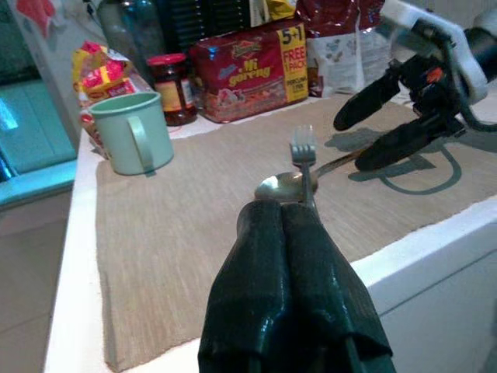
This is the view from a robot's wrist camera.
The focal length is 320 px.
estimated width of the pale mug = 2.9 inches
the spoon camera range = 11.5 inches
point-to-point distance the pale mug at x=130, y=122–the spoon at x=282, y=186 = 6.9 inches
